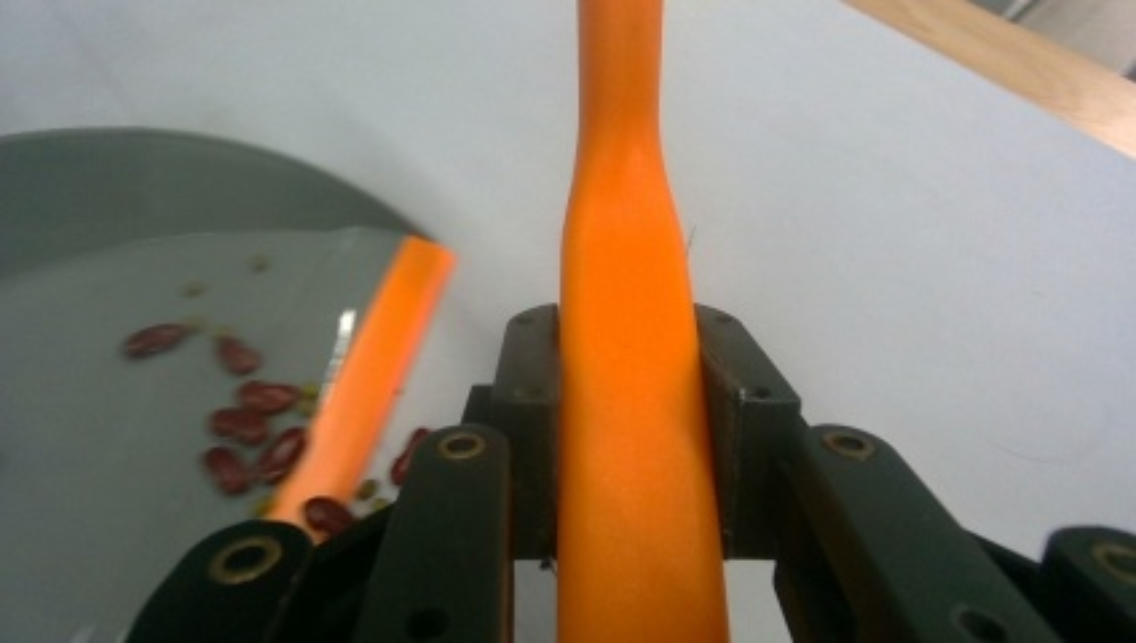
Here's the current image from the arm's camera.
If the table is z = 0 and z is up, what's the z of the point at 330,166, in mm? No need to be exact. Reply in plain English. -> Its height is 0mm.
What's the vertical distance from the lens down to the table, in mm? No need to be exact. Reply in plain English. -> It's 160mm up.
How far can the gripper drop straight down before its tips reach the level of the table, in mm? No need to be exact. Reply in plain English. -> The drop is 61mm.
